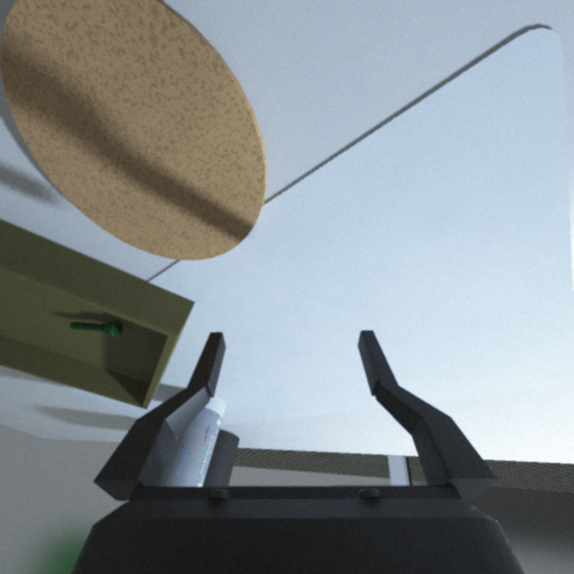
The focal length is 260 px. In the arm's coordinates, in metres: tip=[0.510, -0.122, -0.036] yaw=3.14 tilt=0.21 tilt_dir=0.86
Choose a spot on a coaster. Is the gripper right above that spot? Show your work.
Coaster: at (136, 122)
Going straight down, the gripper lands at: (300, 278)
Gap right in the image ~ -0.060 m
Gap up in the image ~ 0.076 m
Image right, in the arm's axes = (cos(yaw), sin(yaw)) = (cos(3.14), sin(3.14)) = (-1.000, 0.002)
Image up, in the arm's axes = (-sin(yaw), cos(yaw)) = (-0.002, -1.000)
Move = gap right * image right + gap up * image up = -0.060 * (-1.000, 0.002) + 0.076 * (-0.002, -1.000) = (0.060, -0.076) m
Goal = tip + move = (0.510, -0.122) + (0.060, -0.076) = (0.570, -0.198) m
Distance to move = sqrt(0.060**2 + (-0.076)**2) = 0.097 m
Lined up (within 0.02 m)? 0.097 >= 0.02, so no
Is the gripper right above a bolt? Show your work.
Bolt: at (109, 328)
Going straight down, the gripper lands at: (300, 278)
Gap right in the image ~ -0.138 m
Gap up in the image ~ -0.054 m
Image right, in the arm's axes = (cos(yaw), sin(yaw)) = (cos(3.14), sin(3.14)) = (-1.000, 0.002)
Image up, in the arm's axes = (-sin(yaw), cos(yaw)) = (-0.002, -1.000)
Move = gap right * image right + gap up * image up = -0.138 * (-1.000, 0.002) + (-0.054) * (-0.002, -1.000) = (0.138, 0.054) m
Goal = tip + move = (0.510, -0.122) + (0.138, 0.054) = (0.648, -0.068) m
Distance to move = sqrt(0.138**2 + 0.054**2) = 0.148 m
Lined up (within 0.02 m)? 0.148 >= 0.02, so no
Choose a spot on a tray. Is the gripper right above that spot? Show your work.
Tray: at (83, 353)
Going straight down, the gripper lands at: (300, 278)
Gap right in the image ~ -0.207 m
Gap up in the image ~ -0.117 m
Image right, in the arm's axes = (cos(yaw), sin(yaw)) = (cos(3.14), sin(3.14)) = (-1.000, 0.002)
Image up, in the arm's axes = (-sin(yaw), cos(yaw)) = (-0.002, -1.000)
Move = gap right * image right + gap up * image up = -0.207 * (-1.000, 0.002) + (-0.117) * (-0.002, -1.000) = (0.207, 0.117) m
Goal = tip + move = (0.510, -0.122) + (0.207, 0.117) = (0.717, -0.005) m
Distance to move = sqrt(0.207**2 + 0.117**2) = 0.238 m
Lined up (within 0.02 m)? 0.238 >= 0.02, so no
